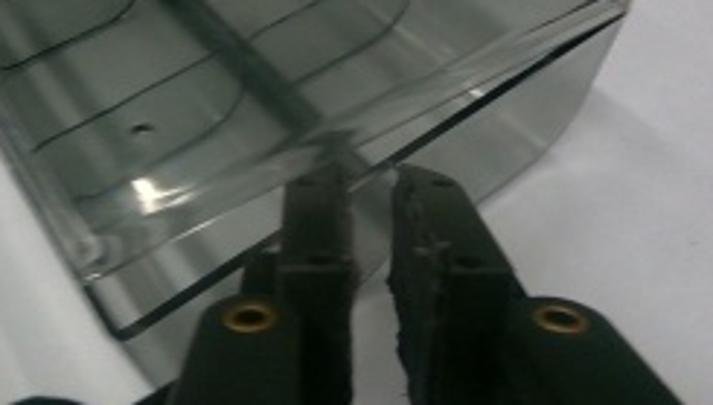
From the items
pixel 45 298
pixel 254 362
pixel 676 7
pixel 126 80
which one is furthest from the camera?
pixel 676 7

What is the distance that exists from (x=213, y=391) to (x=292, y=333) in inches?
0.47

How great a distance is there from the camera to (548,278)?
15.2 centimetres

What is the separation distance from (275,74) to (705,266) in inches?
4.75

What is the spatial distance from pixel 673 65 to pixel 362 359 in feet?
0.432

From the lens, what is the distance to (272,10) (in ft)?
0.657

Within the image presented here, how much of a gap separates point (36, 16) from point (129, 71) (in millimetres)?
42

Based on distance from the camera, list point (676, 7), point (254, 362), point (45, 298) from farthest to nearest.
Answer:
1. point (676, 7)
2. point (45, 298)
3. point (254, 362)

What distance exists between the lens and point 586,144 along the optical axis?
0.176 m

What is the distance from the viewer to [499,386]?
0.240 ft

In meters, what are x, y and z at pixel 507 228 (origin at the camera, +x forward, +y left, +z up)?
(0.159, -0.037, -0.006)

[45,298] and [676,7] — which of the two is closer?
[45,298]

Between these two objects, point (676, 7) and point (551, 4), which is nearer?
point (551, 4)

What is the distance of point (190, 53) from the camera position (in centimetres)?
18.7

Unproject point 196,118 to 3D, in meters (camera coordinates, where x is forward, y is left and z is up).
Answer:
(0.173, 0.045, 0.024)

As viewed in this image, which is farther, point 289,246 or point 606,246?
point 606,246

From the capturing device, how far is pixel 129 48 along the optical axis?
7.40 inches

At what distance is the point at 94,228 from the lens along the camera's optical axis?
0.496ft

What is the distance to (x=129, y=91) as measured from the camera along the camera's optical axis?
17.8 centimetres

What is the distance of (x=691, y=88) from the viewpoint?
18.9cm

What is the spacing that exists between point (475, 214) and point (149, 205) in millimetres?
98

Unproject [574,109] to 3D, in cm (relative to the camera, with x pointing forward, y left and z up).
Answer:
(16.6, -5.5, 2.4)
